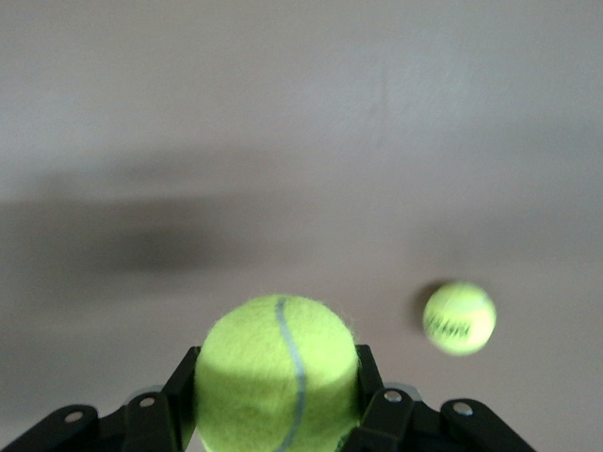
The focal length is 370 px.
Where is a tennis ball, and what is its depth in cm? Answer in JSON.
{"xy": [277, 367], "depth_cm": 12.0}
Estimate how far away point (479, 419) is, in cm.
9.9
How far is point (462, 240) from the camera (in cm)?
39.6
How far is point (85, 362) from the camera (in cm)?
40.5
